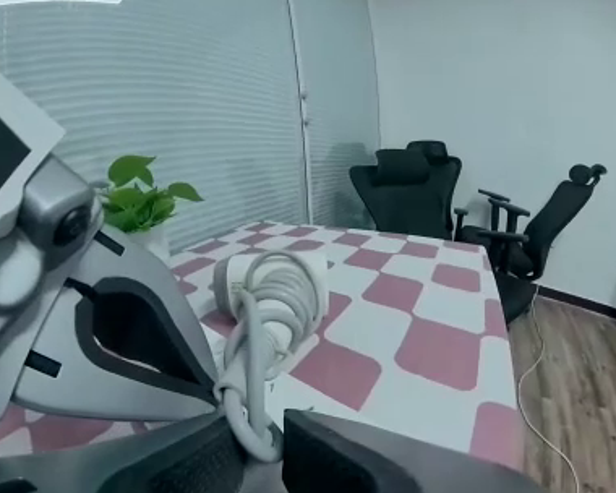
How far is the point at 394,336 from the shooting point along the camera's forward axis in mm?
231

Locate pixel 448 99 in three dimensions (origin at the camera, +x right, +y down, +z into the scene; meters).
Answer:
(1.128, -1.186, 1.778)

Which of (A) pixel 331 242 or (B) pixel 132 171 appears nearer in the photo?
(B) pixel 132 171

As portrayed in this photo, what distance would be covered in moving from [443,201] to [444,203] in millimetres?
18

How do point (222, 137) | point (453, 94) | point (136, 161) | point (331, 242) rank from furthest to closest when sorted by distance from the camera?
point (453, 94)
point (222, 137)
point (331, 242)
point (136, 161)

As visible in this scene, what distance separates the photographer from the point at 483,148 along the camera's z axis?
1.774m

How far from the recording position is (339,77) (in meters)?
1.274

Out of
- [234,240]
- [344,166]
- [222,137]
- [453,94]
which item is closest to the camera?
[234,240]

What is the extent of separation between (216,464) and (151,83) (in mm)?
713

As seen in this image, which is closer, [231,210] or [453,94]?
[231,210]

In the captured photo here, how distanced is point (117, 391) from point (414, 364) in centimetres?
21.5

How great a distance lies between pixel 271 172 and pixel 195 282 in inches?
24.34

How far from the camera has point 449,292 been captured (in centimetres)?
30.6

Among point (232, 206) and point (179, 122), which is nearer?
point (179, 122)

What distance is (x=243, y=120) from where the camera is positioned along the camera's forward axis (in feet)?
2.451

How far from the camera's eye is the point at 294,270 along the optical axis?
0.218 m

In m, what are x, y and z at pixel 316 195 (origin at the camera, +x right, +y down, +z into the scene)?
(0.044, -0.242, 1.180)

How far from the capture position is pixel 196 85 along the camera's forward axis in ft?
1.916

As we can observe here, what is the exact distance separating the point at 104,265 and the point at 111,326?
0.052 meters

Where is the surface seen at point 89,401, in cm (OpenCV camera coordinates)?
(-8.4, 5.8, 6.1)

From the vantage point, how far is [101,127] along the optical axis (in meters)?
0.395

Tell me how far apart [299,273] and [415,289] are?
0.186 meters

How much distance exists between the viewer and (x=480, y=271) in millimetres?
362
